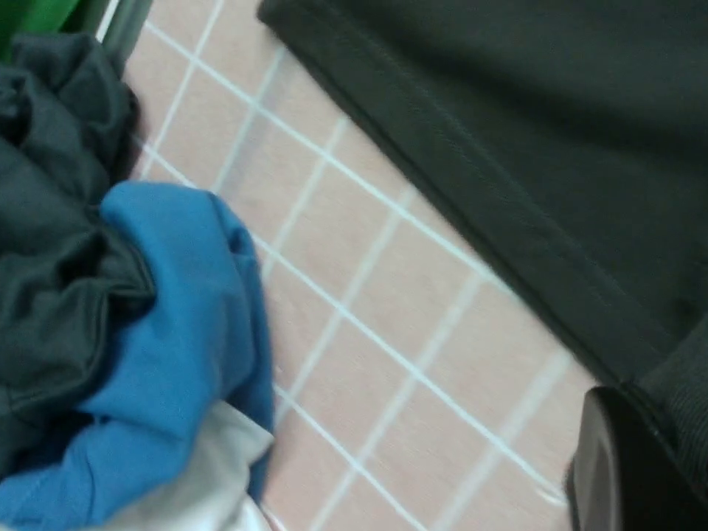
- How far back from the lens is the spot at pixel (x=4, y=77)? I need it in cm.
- 28.9 cm
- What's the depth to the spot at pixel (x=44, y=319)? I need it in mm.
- 224 mm
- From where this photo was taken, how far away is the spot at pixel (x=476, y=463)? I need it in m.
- 0.236 m
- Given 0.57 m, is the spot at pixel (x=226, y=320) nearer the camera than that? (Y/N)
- Y
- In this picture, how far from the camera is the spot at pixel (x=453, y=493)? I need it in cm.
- 24.1 cm
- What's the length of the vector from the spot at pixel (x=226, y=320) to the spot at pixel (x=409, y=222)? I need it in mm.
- 77 mm
